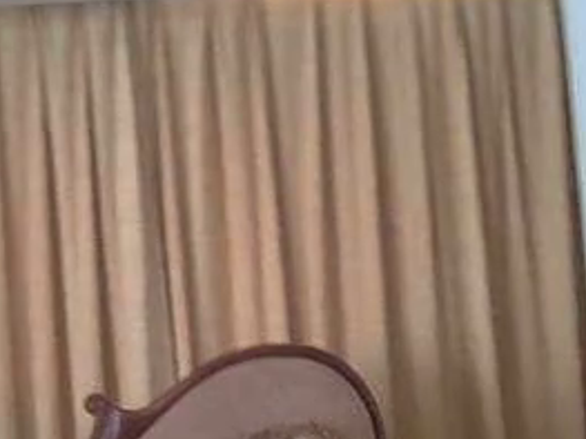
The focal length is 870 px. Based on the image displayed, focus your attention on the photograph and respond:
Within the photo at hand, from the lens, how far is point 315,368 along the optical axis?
8.134 feet

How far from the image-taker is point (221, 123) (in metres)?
3.189

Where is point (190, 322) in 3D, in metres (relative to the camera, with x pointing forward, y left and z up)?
(3.020, 0.357, -0.356)

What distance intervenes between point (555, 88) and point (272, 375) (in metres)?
1.615

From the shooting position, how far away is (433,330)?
315.5 centimetres

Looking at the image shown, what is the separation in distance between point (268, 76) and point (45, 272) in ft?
3.467

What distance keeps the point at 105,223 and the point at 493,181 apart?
1.391m

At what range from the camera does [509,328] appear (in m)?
3.207

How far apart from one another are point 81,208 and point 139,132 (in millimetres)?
332

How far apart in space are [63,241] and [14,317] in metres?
0.312

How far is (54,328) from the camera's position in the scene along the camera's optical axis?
9.597 ft

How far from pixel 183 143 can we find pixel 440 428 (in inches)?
53.18

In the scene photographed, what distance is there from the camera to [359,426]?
8.030 feet

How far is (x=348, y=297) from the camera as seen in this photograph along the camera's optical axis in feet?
10.262

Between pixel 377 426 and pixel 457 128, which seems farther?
pixel 457 128

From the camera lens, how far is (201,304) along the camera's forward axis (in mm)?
3046

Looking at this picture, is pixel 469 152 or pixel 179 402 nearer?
pixel 179 402

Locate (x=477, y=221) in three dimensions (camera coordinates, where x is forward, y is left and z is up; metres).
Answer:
(3.206, -0.642, -0.017)

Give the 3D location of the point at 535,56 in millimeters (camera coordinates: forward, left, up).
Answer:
(3408, -865, 573)

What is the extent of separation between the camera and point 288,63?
3.255 m
